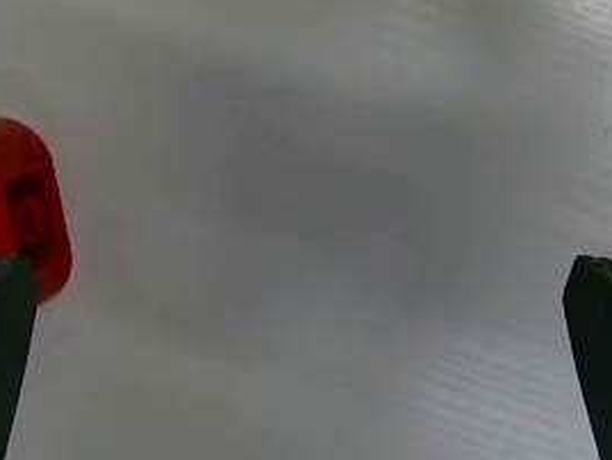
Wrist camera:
From where this photo was taken, how far away is point (192,356)? [cm] Reply in plain English.
=> Around 28.5 cm.
From where this photo was taken, how far away is point (96,388)? [cm] Reply in plain English.
=> Around 29.5 cm.
From where this photo was taken, how far away is point (419,269)? [cm] Reply in plain English.
=> Around 26.3 cm.
From where this photo was taken, how far away is point (224,71)? [cm] Reply in plain English.
=> Around 26.1 cm.
From where this photo was taken, how far away is point (488,317)? [cm] Reply in plain English.
=> Around 26.3 cm.
From where this photo was taken, how far away is point (324,10)? [cm] Reply in plain English.
=> Around 25.0 cm.
What's the depth of point (128,440) in this frame? [cm] Reply in plain English.
=> About 29.7 cm.
